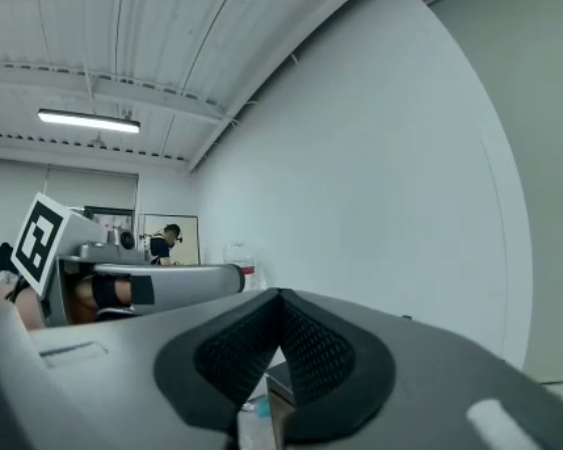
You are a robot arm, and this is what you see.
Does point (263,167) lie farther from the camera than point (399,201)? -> yes
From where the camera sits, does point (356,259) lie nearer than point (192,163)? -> yes
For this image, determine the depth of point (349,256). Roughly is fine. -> ~105 centimeters
